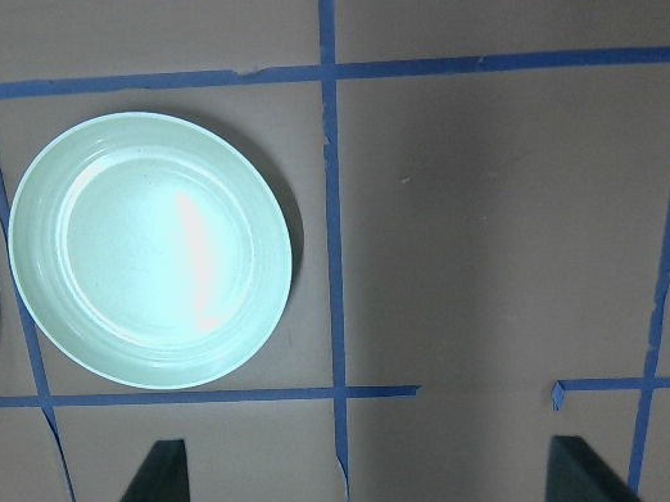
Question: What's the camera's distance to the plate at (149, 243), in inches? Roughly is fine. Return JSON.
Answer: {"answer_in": 17}

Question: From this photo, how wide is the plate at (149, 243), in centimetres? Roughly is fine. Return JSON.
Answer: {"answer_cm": 20}

